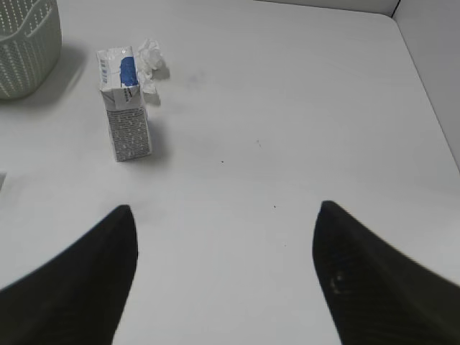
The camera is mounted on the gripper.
Which border of the frame, left or right, lies furthest from the milk at <123, 107>?
Answer:
Right.
Would the horizontal pixel coordinate of the centre be smaller than that of the milk at <123, 107>?
Answer:
No.
